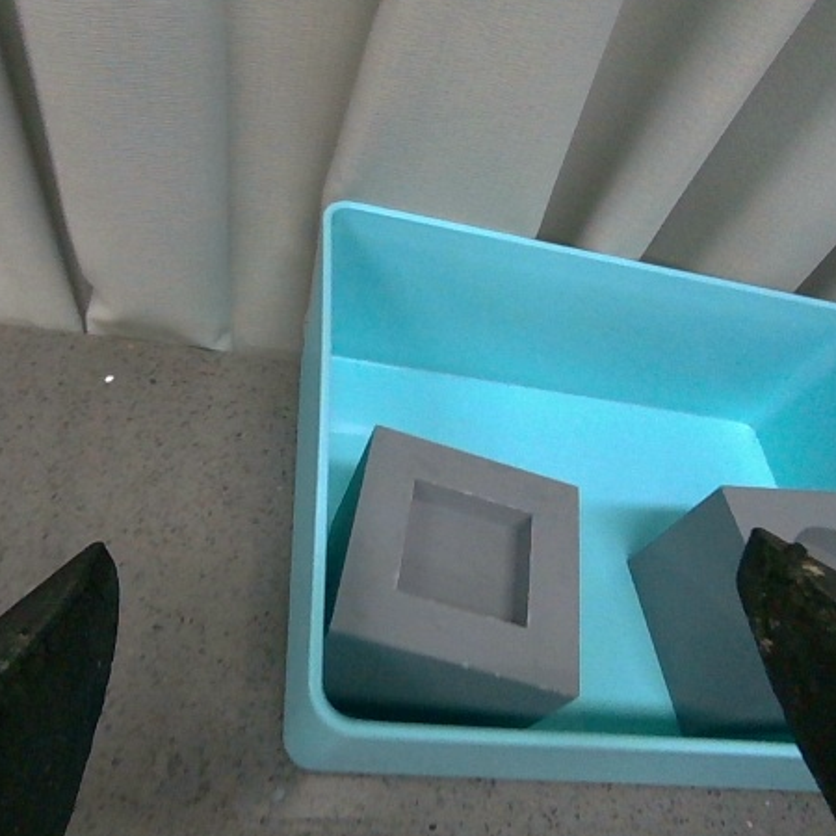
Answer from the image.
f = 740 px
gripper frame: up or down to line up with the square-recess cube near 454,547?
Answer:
Down
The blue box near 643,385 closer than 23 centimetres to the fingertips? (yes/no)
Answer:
No
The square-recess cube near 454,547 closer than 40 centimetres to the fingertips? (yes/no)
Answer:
Yes
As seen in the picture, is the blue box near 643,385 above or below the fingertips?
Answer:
Above
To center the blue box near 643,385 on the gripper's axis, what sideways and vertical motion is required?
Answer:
Right: 17.3 centimetres, down: 13.8 centimetres
